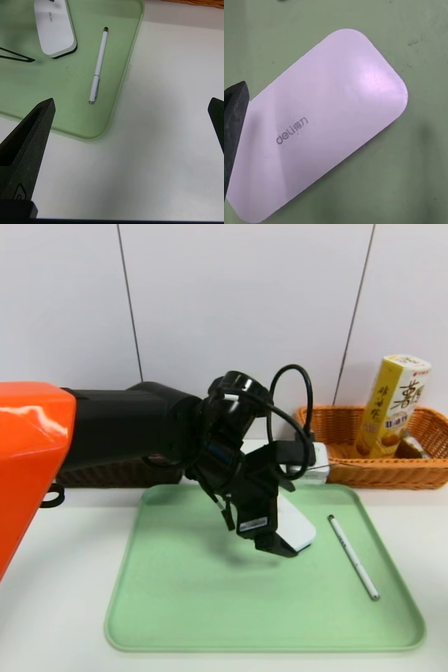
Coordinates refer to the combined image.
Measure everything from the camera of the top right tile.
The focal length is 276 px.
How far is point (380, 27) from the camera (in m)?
0.173
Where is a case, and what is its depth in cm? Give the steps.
Location: (323, 117)
Endpoints: (269, 83), (335, 166)
Size in the image = √((335 − 269)² + (166 − 83)²) = 106 px
Actual size ≈ 6.0 cm
Distance = focal length × actual size ÷ size in the image = 276 × 6.0 ÷ 106 = 15.6 cm
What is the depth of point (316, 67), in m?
0.155
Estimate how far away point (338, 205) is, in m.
0.180
